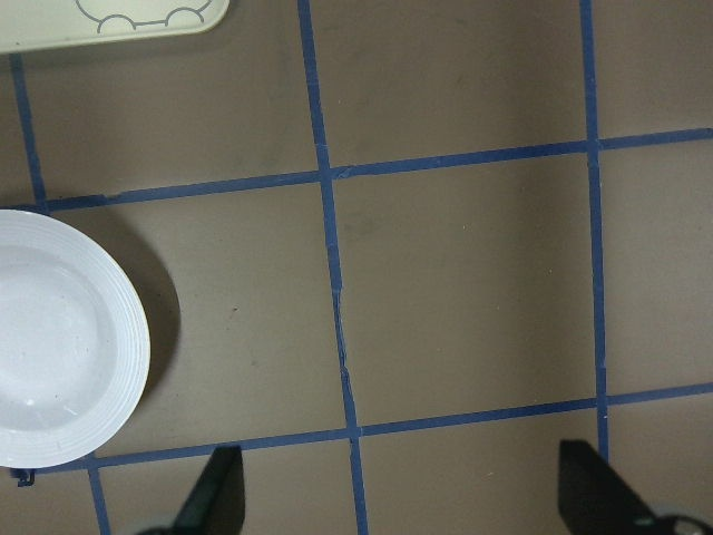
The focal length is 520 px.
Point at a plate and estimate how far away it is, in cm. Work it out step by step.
Location: (75, 356)
Opposite edges: (75, 230), (75, 458)
Apparent size = 458 − 230 = 228 px
Physical size ≈ 19.8 cm
Depth = focal length × physical size ÷ apparent size = 520 × 19.8 ÷ 228 = 45.2 cm
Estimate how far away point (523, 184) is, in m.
0.460
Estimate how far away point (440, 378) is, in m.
0.483
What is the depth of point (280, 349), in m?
0.472
